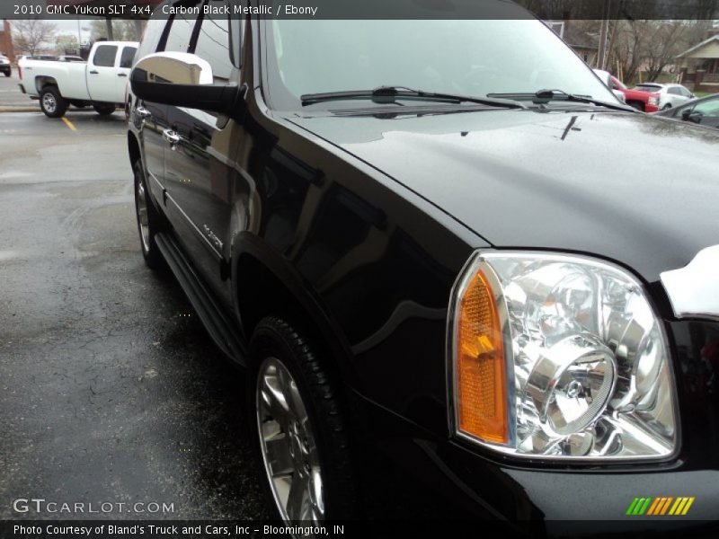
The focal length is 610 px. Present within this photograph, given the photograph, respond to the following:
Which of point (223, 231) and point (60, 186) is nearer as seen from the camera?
point (223, 231)

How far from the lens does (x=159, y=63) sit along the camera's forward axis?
2359mm

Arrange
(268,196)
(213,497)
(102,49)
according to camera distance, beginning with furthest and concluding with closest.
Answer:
(102,49), (213,497), (268,196)

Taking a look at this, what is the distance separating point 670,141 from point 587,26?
52.9 meters

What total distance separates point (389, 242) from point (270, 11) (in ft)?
4.59

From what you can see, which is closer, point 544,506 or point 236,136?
point 544,506

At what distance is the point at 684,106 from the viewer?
9.85 meters

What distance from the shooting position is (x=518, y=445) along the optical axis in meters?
1.12

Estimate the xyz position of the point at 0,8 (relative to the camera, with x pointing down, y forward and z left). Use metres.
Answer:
(-6.18, 14.52, 8.49)

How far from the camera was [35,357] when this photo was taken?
3.29 metres

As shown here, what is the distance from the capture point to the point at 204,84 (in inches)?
84.7

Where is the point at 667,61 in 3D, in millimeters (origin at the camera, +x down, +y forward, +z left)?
(-18184, 53625, -26902)

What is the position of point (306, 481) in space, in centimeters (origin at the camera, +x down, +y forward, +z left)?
(62, 181, 15)

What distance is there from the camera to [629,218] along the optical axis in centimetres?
122

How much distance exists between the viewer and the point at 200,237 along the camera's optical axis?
275 cm

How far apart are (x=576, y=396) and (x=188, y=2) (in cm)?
310

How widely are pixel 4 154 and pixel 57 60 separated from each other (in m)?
8.46

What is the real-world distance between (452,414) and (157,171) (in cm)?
292

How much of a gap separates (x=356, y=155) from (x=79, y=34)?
82.9 metres

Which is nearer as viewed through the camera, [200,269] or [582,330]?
[582,330]

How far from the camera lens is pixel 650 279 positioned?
1.11 m

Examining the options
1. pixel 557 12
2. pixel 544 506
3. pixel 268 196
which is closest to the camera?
pixel 544 506

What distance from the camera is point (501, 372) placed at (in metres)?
1.14
